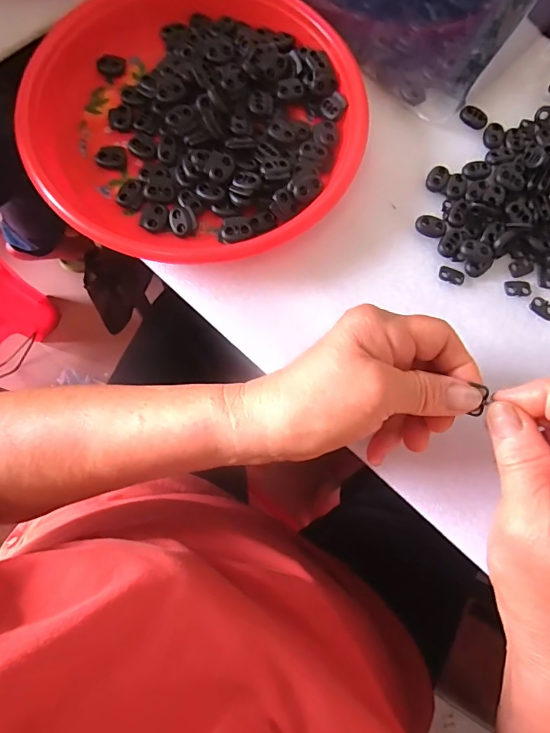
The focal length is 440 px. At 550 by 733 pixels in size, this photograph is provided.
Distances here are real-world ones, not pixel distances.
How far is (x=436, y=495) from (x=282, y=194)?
225 mm

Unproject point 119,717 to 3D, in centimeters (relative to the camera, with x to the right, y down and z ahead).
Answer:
(-6.1, 13.6, 16.8)

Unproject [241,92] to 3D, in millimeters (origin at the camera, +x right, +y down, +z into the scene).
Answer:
(-25, -201, 317)

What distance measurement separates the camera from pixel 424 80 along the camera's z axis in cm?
34.6

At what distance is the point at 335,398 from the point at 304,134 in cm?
21.6

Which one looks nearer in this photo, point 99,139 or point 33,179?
point 33,179

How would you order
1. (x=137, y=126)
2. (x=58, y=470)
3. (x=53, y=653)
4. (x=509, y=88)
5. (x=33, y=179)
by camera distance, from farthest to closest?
(x=509, y=88) > (x=137, y=126) > (x=33, y=179) > (x=58, y=470) > (x=53, y=653)

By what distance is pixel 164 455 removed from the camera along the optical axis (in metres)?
0.244

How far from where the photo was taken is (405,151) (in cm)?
33.5

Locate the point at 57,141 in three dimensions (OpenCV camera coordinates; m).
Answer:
(-0.157, -0.162, 0.309)

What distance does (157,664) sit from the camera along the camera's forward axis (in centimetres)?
18.8

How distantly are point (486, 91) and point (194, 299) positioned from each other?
28.6cm

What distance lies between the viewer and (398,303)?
1.024 ft

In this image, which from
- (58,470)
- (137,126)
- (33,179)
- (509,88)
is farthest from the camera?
(509,88)

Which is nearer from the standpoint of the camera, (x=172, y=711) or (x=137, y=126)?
(x=172, y=711)

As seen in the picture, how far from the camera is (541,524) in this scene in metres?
0.198

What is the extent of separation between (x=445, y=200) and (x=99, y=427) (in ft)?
0.949

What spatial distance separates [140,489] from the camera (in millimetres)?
423

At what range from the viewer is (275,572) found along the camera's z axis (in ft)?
0.946

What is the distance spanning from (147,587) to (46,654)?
0.051 m

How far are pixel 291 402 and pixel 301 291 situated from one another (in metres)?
0.108

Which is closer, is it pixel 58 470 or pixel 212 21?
pixel 58 470

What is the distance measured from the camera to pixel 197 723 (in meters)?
0.182
